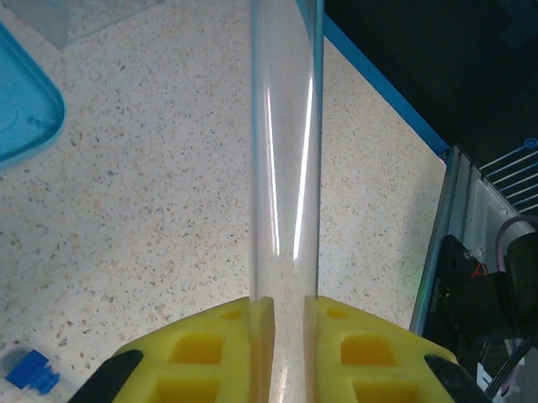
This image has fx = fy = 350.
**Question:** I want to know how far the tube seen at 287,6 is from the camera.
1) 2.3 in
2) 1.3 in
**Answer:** 1

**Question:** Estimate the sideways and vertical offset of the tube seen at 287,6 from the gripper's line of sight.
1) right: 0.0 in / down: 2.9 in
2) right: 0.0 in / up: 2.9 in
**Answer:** 2

